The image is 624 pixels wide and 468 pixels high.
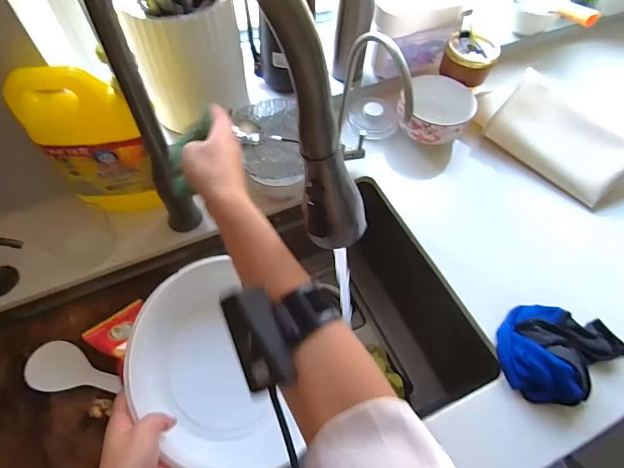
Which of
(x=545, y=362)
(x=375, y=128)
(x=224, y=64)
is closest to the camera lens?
(x=545, y=362)

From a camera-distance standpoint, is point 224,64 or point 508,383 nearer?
point 508,383

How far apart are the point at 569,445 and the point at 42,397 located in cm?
63.1

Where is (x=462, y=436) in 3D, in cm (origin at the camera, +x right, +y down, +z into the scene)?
(17.3, 23.3, 45.2)

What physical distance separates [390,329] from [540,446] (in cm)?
30.1

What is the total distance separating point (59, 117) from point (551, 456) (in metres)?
0.676

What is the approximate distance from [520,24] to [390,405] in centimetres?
83.3

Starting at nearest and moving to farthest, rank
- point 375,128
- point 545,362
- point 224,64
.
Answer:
point 545,362 → point 224,64 → point 375,128

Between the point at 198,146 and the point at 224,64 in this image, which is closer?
the point at 198,146

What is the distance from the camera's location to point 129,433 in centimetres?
34.1

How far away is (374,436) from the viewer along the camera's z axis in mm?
242

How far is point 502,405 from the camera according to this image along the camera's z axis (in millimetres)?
467

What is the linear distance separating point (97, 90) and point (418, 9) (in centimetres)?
51.6

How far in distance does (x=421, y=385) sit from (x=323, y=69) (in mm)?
602

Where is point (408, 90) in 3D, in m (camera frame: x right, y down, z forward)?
(0.097, -0.146, 0.382)

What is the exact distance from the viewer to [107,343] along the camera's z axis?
49.8 cm

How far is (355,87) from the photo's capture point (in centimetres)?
70.1

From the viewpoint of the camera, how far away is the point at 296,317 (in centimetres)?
28.2

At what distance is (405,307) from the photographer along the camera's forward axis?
720 millimetres

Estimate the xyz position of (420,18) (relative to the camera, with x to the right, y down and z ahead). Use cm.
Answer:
(18.1, -36.1, 62.8)

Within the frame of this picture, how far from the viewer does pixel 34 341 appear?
517mm

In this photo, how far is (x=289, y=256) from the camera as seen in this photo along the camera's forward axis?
1.021 ft

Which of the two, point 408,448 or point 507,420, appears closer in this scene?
point 408,448
